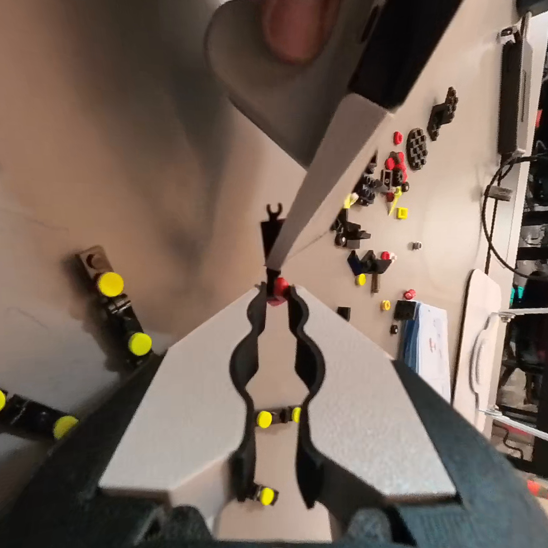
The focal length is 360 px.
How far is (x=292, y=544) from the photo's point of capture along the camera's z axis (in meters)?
0.048

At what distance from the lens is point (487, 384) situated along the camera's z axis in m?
0.498

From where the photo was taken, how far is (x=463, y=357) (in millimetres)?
424

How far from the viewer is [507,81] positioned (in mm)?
483

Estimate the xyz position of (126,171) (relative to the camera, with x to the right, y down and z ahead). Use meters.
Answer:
(-0.053, -0.034, 0.137)

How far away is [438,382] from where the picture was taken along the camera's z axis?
0.334m

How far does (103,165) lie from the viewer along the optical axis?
0.131 metres

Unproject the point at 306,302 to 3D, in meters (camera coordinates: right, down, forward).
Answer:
(0.011, 0.011, 0.118)

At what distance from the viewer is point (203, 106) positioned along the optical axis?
0.162 meters

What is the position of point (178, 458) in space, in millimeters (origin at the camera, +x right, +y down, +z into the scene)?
(-18, 36, 65)

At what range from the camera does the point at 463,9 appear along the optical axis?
37.7 centimetres

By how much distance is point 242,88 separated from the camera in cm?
11.8
